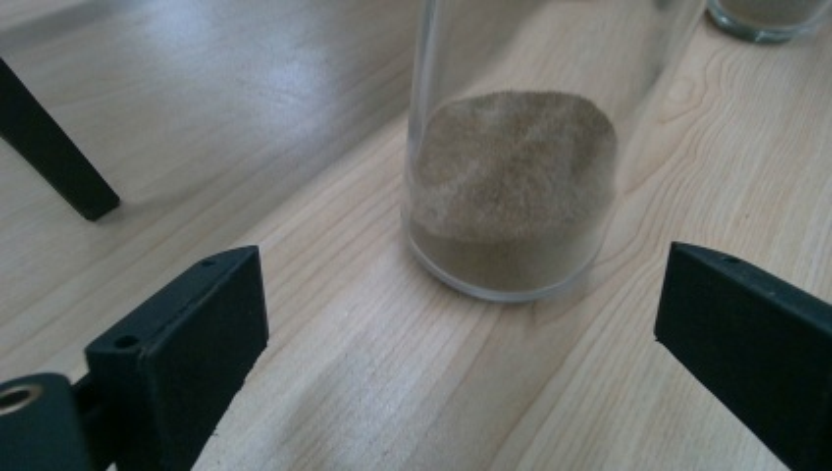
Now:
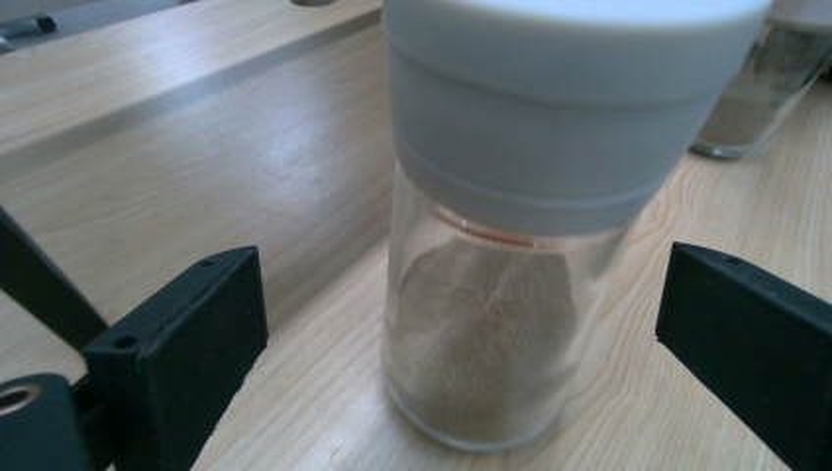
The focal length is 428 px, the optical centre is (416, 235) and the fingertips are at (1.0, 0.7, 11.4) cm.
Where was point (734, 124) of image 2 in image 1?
[784, 2]
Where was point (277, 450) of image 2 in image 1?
[295, 306]
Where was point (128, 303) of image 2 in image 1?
[131, 176]
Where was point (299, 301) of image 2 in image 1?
[311, 171]
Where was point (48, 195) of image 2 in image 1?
[40, 74]
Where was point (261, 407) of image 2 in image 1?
[276, 267]
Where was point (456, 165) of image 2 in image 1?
out of view
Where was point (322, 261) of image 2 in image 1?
[334, 136]
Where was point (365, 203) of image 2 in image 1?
[380, 81]
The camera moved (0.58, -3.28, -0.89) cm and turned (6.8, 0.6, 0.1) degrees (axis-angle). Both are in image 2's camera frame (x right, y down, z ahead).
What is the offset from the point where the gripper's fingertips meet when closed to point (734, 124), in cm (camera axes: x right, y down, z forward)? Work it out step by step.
Same point in image 1: (784, 2)
Lens distortion: small
Corrected for the turn = (784, 2) rotated by (-6.8, -0.6, -0.1) degrees = (756, 65)
Disparity in y = 65 - 124 = -59 px
Pixels from centre = 65 - 235 = -170 px
Depth = (focal length · move down - pixels from centre · move ahead) / disparity = (428 · (-3.28) - (-170) · (-0.89)) / (-59) = (-1403.84 - 151.3) / (-59) = -1555.14 / (-59) = 26.4 cm
Right of the camera ≈ 19.9 cm
Down from the camera ≈ -6.9 cm
From the fingertips = (right, down, depth) - fingertips = (19.9, -6.9, 26.4) - (1.0, 0.7, 11.4) = (18.9, -7.6, 15.0) cm
Is that point where the fingertips would close? no
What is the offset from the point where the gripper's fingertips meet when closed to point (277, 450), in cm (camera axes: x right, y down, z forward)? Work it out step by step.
Same point in image 1: (295, 306)
Lens distortion: small
Corrected for the turn = (295, 306) rotated by (-6.8, -0.6, -0.1) degrees = (287, 360)
Disparity in y = 360 - 450 = -90 px
Pixels from centre = 360 - 235 = 125 px
Depth = (focal length · move down - pixels from centre · move ahead) / disparity = (428 · (-3.28) - 125 · (-0.89)) / (-90) = (-1403.84 - (-111.25)) / (-90) = -1292.59 / (-90) = 14.4 cm
Right of the camera = (x - centre x) · depth / focal length = (277 - 416) · 14.4 / 428 = -4.7 cm
Down from the camera = (y - centre y) · depth / focal length = (450 - 235) · 14.4 / 428 = 7.2 cm
From the fingertips = (right, down, depth) - fingertips = (-4.7, 7.2, 14.4) - (1.0, 0.7, 11.4) = (-5.7, 6.5, 3.0) cm
Is that point where the fingertips would close? no
